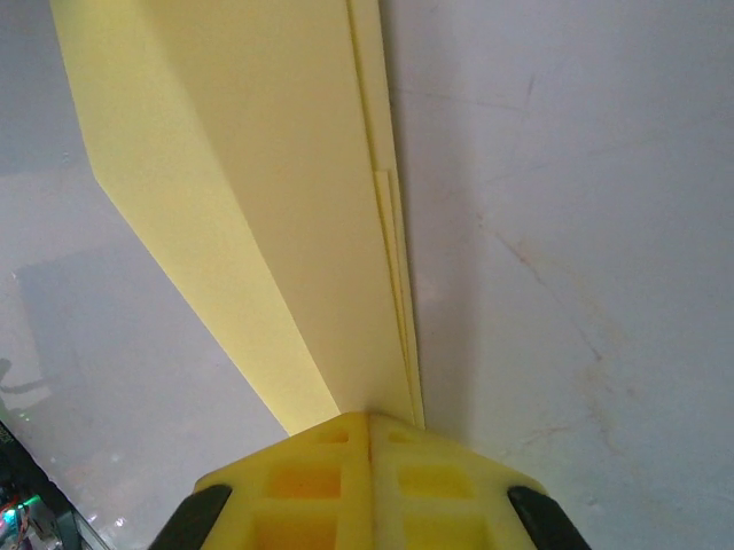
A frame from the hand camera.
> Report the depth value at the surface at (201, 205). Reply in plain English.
The camera sees the surface at (201, 205) at a depth of 103 millimetres.
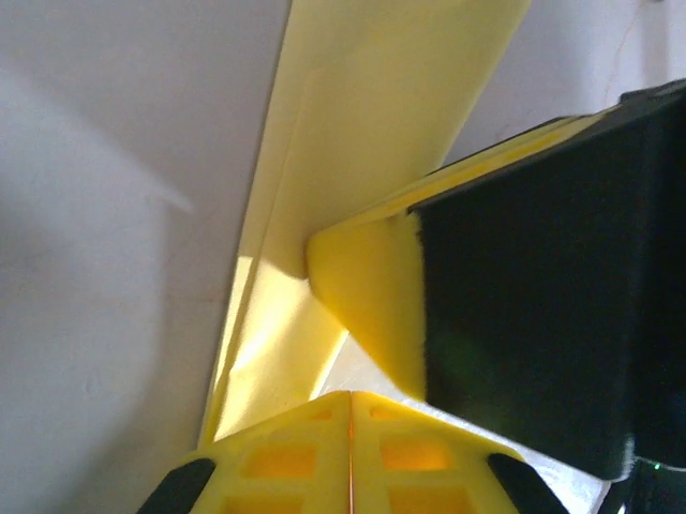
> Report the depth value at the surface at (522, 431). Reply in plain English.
The camera sees the surface at (522, 431) at a depth of 65 millimetres.
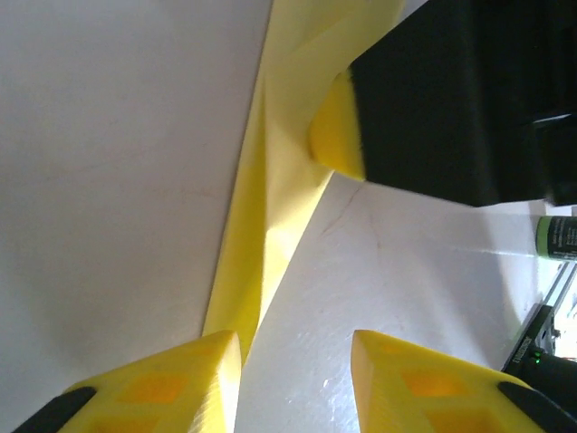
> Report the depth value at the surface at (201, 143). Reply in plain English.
The camera sees the surface at (201, 143) at a depth of 123 millimetres.
